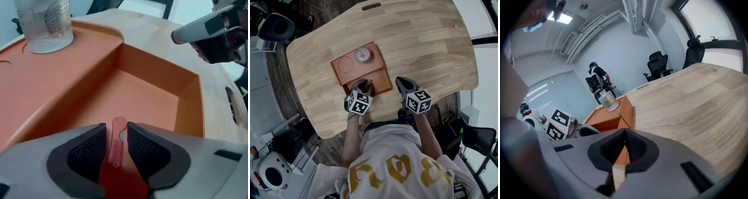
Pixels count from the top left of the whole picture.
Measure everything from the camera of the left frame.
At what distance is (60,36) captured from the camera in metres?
0.087

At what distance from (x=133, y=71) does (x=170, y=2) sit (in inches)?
51.88

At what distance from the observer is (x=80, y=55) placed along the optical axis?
0.098 metres

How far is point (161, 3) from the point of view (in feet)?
2.859

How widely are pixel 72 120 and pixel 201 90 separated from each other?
165mm

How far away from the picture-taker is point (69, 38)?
0.336ft

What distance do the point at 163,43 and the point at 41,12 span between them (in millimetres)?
361

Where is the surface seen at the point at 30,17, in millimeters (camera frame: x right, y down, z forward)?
(-91, -73, 52)

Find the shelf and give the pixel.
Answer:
(4, 97)

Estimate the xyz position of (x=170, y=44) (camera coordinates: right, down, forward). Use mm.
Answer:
(179, -192, 323)

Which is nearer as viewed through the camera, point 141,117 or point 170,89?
point 141,117

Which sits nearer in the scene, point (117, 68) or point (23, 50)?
point (23, 50)

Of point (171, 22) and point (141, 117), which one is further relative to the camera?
point (171, 22)

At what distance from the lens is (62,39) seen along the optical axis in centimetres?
9.0

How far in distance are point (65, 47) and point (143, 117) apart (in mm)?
139

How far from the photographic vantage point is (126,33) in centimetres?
31.8

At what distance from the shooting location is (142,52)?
0.450 feet

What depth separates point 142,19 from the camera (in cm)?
49.8
